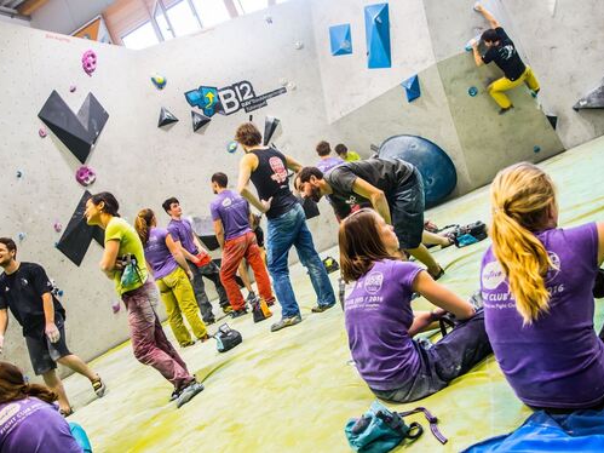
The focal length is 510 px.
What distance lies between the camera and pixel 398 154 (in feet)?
26.7

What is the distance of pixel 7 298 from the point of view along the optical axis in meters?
4.46

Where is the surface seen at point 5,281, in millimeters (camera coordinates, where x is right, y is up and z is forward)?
(-2538, -472, 4440)

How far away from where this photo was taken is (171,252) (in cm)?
516

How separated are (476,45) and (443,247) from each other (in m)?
4.22

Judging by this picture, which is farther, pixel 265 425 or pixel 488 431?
pixel 265 425

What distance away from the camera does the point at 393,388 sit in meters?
2.29

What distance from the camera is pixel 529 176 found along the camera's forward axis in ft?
4.97

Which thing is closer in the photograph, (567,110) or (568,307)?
(568,307)

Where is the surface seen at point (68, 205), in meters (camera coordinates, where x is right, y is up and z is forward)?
(-3.37, 0.31, 7.46)

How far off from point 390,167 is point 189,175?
18.8 feet

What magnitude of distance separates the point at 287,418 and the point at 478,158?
21.9 ft

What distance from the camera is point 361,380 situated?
9.12ft

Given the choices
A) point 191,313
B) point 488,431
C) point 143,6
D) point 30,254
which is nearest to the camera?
point 488,431

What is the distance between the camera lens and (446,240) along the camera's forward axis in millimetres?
4876

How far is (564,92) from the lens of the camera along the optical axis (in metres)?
7.93

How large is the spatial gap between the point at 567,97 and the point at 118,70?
23.8 ft

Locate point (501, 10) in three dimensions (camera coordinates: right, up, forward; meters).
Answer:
(3.29, 3.56, 8.25)

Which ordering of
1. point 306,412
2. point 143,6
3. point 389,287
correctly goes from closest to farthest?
1. point 389,287
2. point 306,412
3. point 143,6

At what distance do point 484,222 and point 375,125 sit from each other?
13.7 feet

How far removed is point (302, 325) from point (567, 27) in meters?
6.56

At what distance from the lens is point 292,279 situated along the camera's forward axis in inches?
295

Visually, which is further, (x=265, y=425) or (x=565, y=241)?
(x=265, y=425)
